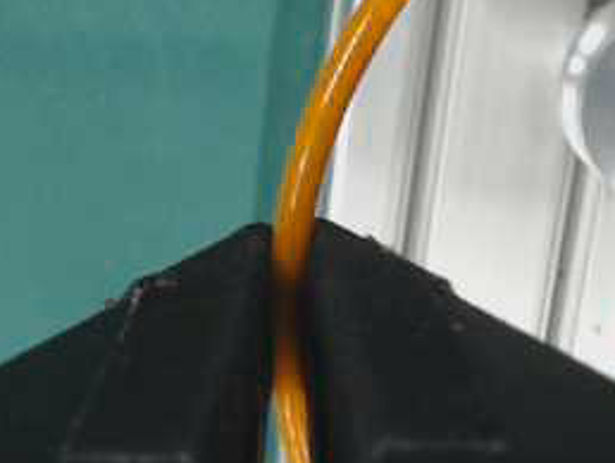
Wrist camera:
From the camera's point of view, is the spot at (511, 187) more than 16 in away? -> No
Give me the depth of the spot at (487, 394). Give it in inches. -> 4 in
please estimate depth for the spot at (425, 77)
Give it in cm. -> 28 cm
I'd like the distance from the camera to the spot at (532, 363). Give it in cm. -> 10 cm
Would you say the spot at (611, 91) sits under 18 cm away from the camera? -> No
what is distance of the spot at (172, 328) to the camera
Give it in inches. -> 4 in
